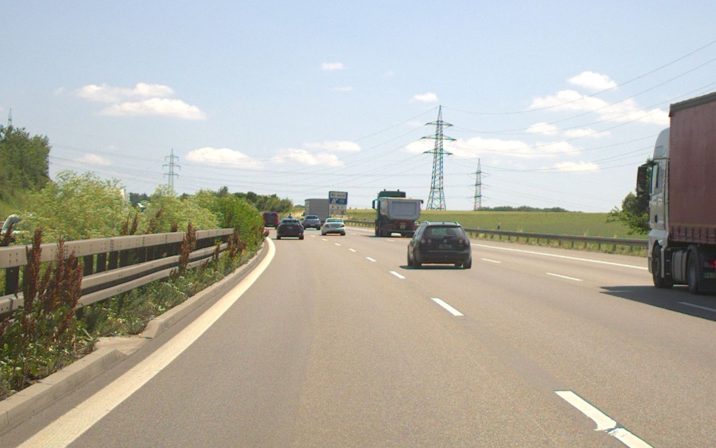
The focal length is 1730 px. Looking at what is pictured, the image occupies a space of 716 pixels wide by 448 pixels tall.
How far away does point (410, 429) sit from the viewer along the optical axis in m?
12.8

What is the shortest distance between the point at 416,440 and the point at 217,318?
14.4 m

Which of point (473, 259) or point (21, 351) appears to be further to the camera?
point (473, 259)

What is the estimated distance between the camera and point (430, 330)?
2439 cm

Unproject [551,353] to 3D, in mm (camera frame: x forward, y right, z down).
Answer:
(20340, 2270, 1512)

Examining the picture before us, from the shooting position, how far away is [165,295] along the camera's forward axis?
2667cm

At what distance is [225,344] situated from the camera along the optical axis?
850 inches

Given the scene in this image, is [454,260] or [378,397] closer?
[378,397]

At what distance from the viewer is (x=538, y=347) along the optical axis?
840 inches

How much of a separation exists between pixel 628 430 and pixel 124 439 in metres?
3.76

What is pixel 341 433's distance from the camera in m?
12.5

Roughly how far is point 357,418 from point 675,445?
2.72m

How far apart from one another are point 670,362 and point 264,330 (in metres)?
6.81

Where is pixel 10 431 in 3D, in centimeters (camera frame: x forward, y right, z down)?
(1176, -235, 139)

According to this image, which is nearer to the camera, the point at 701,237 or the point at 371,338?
the point at 371,338

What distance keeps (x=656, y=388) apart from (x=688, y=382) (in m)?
0.71

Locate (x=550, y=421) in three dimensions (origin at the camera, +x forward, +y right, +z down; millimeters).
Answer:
(13503, 1506, 1530)

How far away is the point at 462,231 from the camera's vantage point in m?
52.1

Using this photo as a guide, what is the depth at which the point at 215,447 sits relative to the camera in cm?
1170

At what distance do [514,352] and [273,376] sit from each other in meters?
4.30

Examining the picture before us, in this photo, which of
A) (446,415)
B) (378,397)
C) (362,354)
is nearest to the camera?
(446,415)

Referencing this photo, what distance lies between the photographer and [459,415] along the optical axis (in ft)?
45.5

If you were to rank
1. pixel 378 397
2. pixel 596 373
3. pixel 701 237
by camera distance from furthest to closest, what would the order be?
pixel 701 237
pixel 596 373
pixel 378 397
